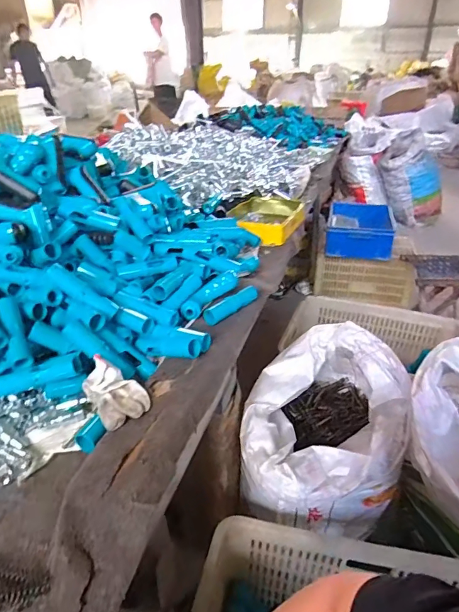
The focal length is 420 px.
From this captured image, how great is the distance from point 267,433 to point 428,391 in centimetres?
30.4

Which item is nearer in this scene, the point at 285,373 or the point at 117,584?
the point at 117,584

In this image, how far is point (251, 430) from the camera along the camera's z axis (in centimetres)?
78.6

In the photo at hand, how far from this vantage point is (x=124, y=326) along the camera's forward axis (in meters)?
0.686

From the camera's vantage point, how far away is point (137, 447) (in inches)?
19.70

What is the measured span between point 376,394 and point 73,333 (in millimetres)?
612

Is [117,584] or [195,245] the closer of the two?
[117,584]

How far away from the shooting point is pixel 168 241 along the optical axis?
2.864 feet

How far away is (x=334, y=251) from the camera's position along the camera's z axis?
1.985 metres

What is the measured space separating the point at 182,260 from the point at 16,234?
301mm

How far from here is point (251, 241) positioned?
1139mm

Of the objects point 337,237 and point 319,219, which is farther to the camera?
point 319,219

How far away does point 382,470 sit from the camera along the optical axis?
2.498 feet

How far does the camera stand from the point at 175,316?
70.1 cm

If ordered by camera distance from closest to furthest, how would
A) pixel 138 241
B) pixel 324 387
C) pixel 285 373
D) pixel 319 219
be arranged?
pixel 138 241
pixel 285 373
pixel 324 387
pixel 319 219

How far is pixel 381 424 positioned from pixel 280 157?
154.2 centimetres

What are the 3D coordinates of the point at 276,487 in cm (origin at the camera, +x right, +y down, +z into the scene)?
(7.9, 30.6, 70.6)

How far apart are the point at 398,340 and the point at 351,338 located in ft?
2.074

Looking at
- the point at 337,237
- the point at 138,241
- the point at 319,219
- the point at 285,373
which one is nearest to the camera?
the point at 138,241

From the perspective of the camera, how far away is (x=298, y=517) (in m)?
0.816

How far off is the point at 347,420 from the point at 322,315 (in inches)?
22.70

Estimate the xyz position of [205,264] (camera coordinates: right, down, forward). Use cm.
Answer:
(-4.9, -8.5, 85.0)

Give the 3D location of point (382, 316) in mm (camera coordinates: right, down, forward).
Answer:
(529, 38, 1446)
